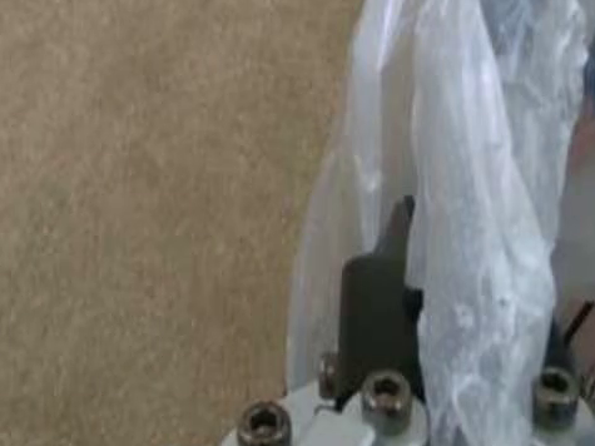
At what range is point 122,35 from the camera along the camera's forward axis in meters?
0.50

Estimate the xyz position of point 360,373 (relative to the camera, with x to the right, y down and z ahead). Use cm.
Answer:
(1.2, 2.0, 10.8)

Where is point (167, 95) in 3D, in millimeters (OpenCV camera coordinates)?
(-99, -74, 488)

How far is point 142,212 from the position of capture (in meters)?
0.45

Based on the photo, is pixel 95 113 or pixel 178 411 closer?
pixel 178 411

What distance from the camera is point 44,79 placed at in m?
0.48

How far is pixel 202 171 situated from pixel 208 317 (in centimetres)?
8.8

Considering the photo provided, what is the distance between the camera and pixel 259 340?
1.393ft

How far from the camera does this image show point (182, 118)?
0.48 metres

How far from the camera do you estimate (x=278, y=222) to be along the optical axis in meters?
0.46

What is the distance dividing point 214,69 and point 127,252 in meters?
0.13

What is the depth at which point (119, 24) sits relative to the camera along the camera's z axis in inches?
19.99

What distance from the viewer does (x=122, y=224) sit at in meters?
0.45

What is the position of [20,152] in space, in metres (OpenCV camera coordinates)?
(-0.197, -0.038, 0.462)

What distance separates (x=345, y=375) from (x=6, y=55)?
459 mm

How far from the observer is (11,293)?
42.5 cm

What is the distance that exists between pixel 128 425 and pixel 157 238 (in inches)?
3.98

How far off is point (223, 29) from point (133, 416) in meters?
0.25

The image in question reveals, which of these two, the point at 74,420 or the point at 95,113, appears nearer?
the point at 74,420

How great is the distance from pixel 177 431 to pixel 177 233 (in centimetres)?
10.8

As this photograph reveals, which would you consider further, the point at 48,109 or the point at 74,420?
the point at 48,109
